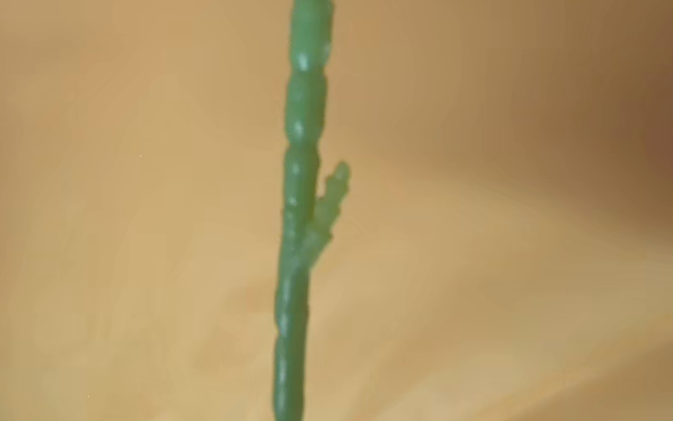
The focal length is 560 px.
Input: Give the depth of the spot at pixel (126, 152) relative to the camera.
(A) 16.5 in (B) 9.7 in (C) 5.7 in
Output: (B) 9.7 in
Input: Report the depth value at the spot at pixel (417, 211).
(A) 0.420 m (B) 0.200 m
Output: (B) 0.200 m
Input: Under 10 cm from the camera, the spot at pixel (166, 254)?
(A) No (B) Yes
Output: (A) No
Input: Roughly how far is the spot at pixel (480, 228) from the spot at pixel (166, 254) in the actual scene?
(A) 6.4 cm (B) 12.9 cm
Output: (B) 12.9 cm
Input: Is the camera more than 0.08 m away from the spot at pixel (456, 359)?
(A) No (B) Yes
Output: (B) Yes
